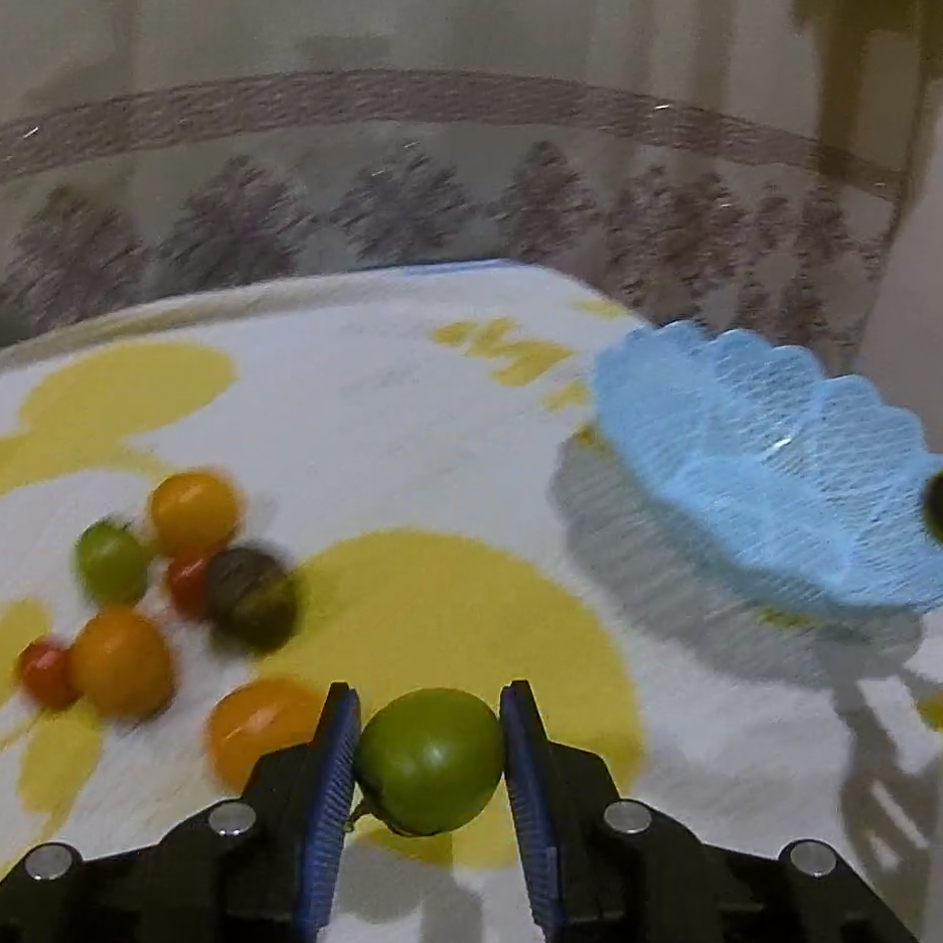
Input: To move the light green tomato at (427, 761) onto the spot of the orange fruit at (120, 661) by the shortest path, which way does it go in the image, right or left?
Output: left
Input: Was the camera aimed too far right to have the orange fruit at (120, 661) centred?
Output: yes
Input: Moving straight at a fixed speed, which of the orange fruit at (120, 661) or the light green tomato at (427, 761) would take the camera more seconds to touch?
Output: the orange fruit
